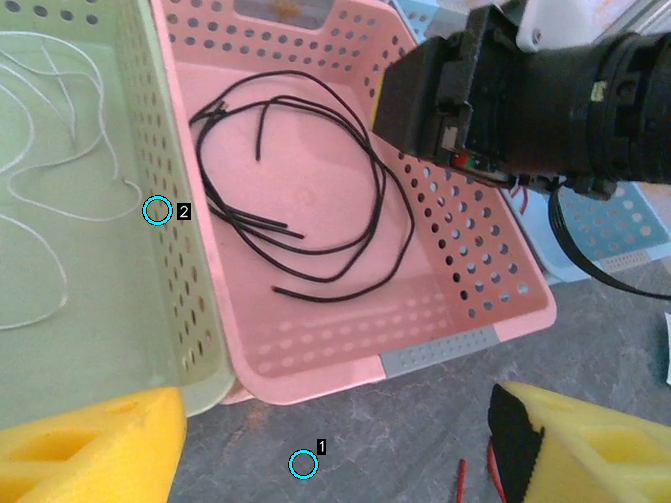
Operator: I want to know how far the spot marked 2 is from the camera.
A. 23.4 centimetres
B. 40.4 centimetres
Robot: A
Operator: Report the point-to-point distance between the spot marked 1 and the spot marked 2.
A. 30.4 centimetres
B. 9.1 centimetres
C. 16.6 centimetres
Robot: C
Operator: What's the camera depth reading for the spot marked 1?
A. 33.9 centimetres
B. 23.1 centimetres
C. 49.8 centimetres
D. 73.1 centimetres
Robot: B
